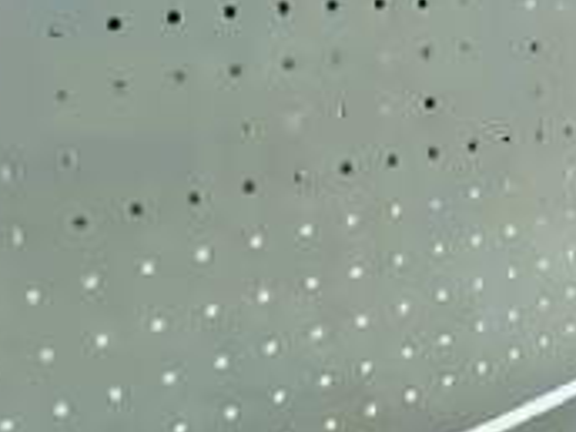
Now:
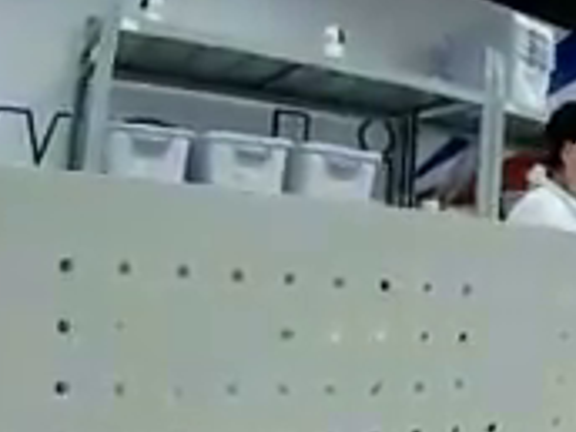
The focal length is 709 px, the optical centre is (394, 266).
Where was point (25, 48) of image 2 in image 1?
out of view
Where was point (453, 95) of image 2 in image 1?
out of view
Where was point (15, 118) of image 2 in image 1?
out of view
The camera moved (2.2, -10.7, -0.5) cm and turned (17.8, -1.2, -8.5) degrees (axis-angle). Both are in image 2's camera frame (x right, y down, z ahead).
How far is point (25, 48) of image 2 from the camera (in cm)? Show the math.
Same point in image 1: out of view, so can't triangulate
Depth by eye ≈ 236.3 cm
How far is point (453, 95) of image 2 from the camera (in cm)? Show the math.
Same point in image 1: out of view, so can't triangulate
Depth by eye ≈ 274.2 cm
